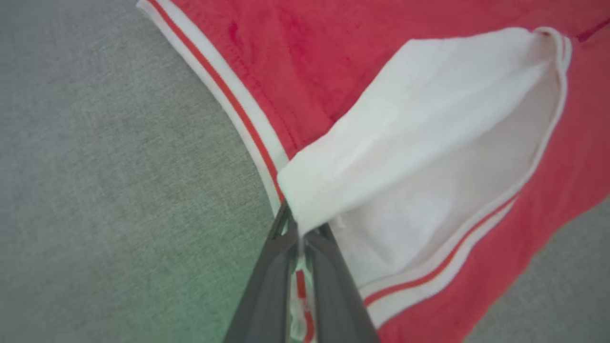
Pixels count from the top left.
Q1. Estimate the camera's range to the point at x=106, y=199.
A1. 12.1 centimeters

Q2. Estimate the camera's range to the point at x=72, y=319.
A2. 11.2 centimeters

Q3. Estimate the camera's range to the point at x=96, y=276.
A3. 11.5 centimeters

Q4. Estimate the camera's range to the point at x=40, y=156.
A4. 12.6 centimeters

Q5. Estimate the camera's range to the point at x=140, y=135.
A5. 12.6 centimeters

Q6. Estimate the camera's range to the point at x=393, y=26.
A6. 12.1 centimeters

